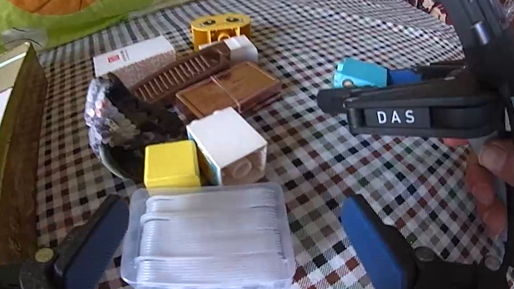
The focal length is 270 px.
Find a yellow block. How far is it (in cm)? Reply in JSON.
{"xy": [171, 163], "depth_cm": 14.3}
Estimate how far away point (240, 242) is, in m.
0.12
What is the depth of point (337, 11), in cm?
36.5
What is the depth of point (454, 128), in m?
0.09
